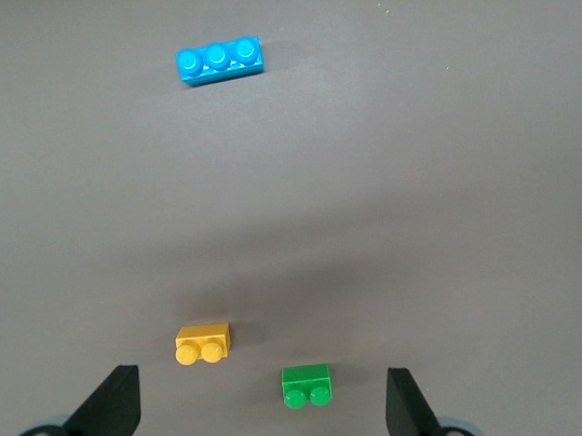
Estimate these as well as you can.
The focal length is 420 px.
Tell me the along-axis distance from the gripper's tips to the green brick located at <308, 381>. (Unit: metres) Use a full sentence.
The axial distance from the jaws to the green brick located at <308, 381> is 0.364 metres.
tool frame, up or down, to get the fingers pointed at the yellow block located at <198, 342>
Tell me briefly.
You'd move down.
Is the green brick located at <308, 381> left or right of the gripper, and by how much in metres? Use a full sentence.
The off-center distance of the green brick located at <308, 381> from the gripper centerline is 0.031 metres right.
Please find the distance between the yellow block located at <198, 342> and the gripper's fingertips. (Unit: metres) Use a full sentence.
Right now, the yellow block located at <198, 342> is 0.383 metres from the gripper tips.
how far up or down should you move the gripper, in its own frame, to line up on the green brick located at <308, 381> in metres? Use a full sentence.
The TCP, moving up or down in the tool frame to center on the green brick located at <308, 381>, needs to go 0.182 metres down.
